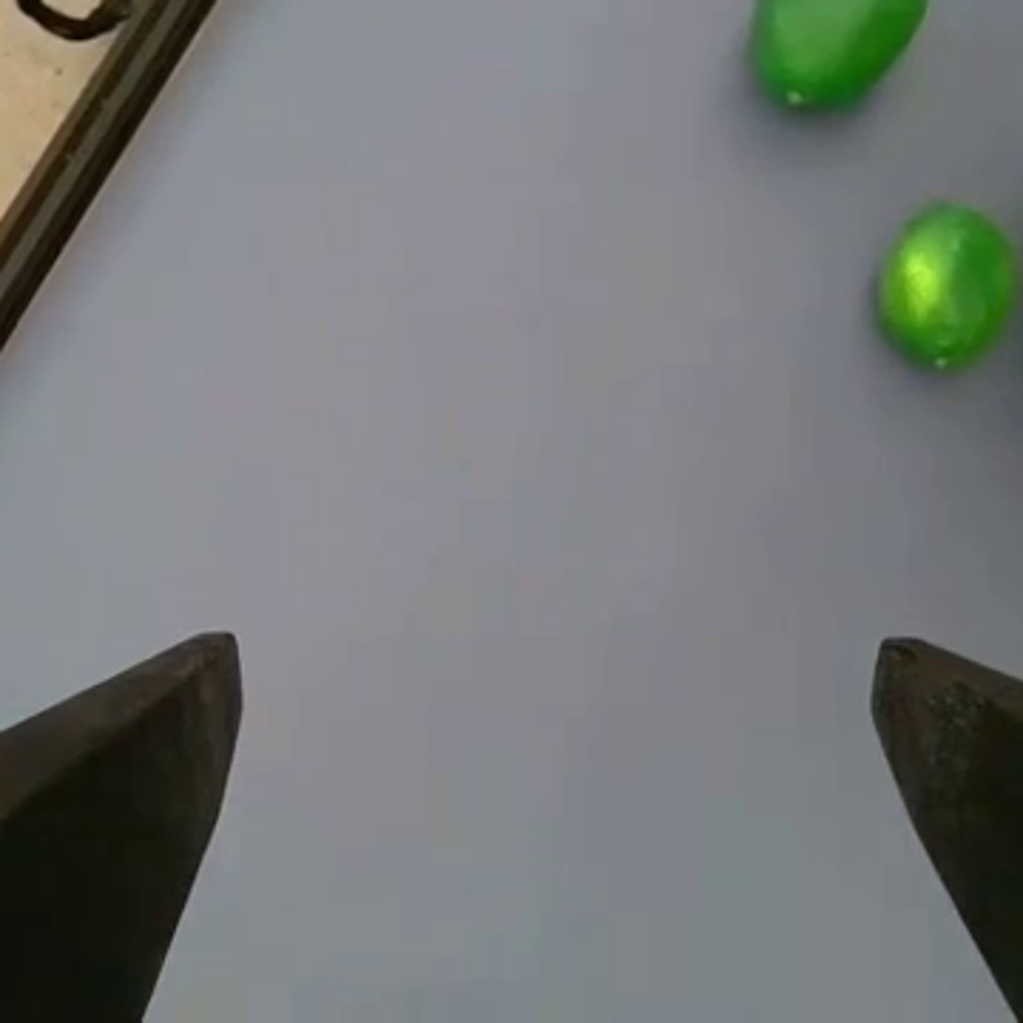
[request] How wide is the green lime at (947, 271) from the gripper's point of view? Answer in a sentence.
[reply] The breadth of the green lime at (947, 271) is about 51 millimetres.
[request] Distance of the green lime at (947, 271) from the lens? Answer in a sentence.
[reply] The green lime at (947, 271) appears at a camera distance of 364 millimetres.
